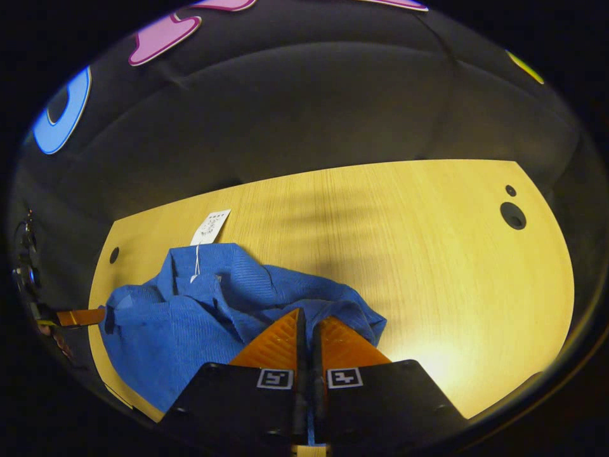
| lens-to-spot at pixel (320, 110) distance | 22.3 centimeters. |
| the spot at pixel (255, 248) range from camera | 27.7 centimeters. |
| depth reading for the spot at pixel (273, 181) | 34.7 centimeters. |
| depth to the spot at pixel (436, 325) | 16.0 centimeters. |
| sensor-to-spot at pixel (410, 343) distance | 15.8 centimeters. |
